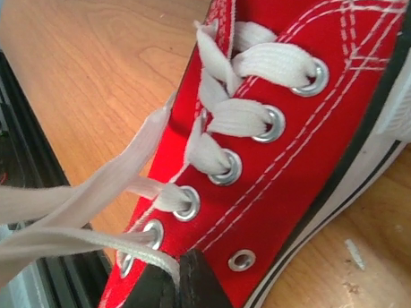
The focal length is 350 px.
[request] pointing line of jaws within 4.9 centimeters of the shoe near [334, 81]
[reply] no
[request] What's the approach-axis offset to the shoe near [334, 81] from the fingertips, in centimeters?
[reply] I'd say 1.3 centimeters.
